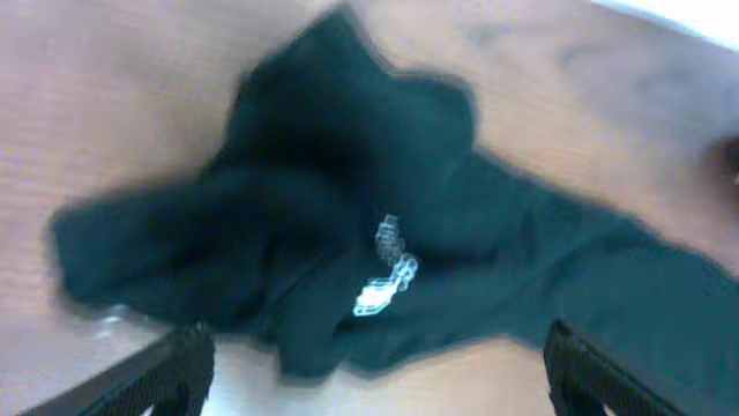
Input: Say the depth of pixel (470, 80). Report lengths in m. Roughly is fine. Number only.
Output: 0.32
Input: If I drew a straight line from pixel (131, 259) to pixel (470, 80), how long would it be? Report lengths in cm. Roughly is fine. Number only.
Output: 28
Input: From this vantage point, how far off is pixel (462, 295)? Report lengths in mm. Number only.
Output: 246
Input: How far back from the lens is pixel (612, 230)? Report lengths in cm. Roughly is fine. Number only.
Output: 30
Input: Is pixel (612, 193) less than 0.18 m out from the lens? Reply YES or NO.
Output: NO
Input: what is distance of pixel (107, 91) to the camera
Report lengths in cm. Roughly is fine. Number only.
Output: 23
